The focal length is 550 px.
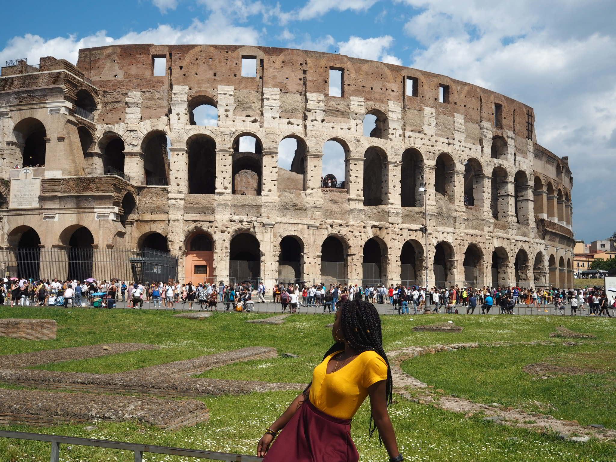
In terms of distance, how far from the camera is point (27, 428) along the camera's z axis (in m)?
5.64

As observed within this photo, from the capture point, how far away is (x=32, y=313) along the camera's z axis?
18281mm

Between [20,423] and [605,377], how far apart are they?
853cm

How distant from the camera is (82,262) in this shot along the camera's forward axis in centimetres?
2614

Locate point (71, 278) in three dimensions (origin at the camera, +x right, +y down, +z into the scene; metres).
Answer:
(-11.90, 2.37, 27.72)

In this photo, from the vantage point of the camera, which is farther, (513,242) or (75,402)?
(513,242)

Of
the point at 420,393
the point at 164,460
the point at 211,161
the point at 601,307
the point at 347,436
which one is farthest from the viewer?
the point at 211,161

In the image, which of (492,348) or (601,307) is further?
(601,307)

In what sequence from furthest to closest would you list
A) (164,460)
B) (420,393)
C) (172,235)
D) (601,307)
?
1. (172,235)
2. (601,307)
3. (420,393)
4. (164,460)

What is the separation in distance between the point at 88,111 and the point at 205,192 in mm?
8445

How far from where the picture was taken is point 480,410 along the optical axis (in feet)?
21.9

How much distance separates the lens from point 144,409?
18.6 ft

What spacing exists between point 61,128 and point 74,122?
0.73 meters

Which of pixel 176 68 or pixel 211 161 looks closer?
pixel 176 68

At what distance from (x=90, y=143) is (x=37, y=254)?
21.2ft

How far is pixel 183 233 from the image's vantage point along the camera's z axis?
28594 mm

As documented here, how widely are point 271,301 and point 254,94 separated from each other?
36.5ft

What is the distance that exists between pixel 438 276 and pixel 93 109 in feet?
71.8

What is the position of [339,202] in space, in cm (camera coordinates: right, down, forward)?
(172, -154, 3020)

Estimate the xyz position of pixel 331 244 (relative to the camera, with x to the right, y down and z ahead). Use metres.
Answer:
(1.39, 0.81, 33.34)

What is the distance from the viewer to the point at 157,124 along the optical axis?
29.1 metres

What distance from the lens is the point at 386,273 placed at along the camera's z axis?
30.9 metres

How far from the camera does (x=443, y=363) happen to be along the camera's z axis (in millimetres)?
10719
